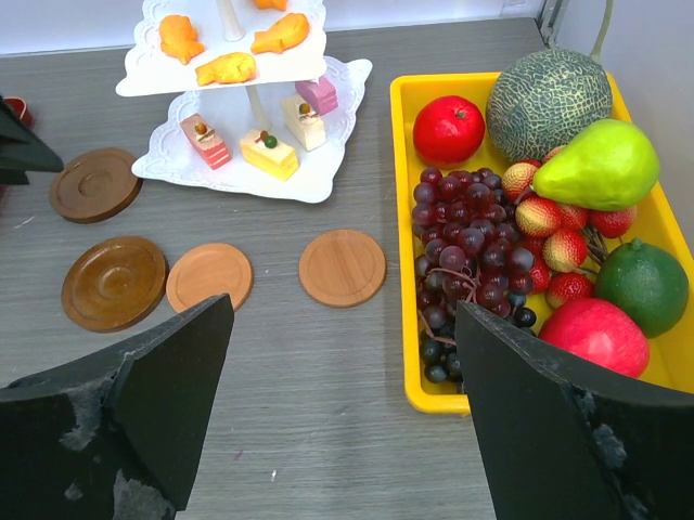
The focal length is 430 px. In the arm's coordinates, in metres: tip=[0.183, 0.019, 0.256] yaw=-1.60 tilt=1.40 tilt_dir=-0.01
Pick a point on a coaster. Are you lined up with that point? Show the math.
Coaster: at (343, 262)
Spot straight below the gripper: (372, 424)
Offset right in the picture: about -0.027 m
Offset up in the picture: about 0.155 m
Picture right, in the arm's axes = (cos(yaw), sin(yaw)) = (cos(-1.60), sin(-1.60)) = (-0.029, -1.000)
Picture up, in the arm's axes = (-sin(yaw), cos(yaw)) = (1.000, -0.029)
Move = offset right * picture right + offset up * picture up = -0.027 * (-0.029, -1.000) + 0.155 * (1.000, -0.029) = (0.156, 0.023) m
Goal = tip + move = (0.183, 0.019) + (0.156, 0.023) = (0.339, 0.042) m
Length of the move = sqrt(0.156^2 + 0.023^2) = 0.158 m
Lined up (within 0.02 m)? 0.158 >= 0.02, so no
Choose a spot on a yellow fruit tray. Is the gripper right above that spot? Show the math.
Yellow fruit tray: at (670, 367)
Spot straight below the gripper: (372, 424)
Offset right in the picture: about 0.259 m
Offset up in the picture: about 0.043 m
Picture right, in the arm's axes = (cos(yaw), sin(yaw)) = (cos(-1.60), sin(-1.60)) = (-0.029, -1.000)
Picture up, in the arm's axes = (-sin(yaw), cos(yaw)) = (1.000, -0.029)
Move = offset right * picture right + offset up * picture up = 0.259 * (-0.029, -1.000) + 0.043 * (1.000, -0.029) = (0.035, -0.260) m
Goal = tip + move = (0.183, 0.019) + (0.035, -0.260) = (0.218, -0.241) m
Length of the move = sqrt(0.035^2 + (-0.260)^2) = 0.262 m
Lined up (within 0.02 m)? 0.262 >= 0.02, so no
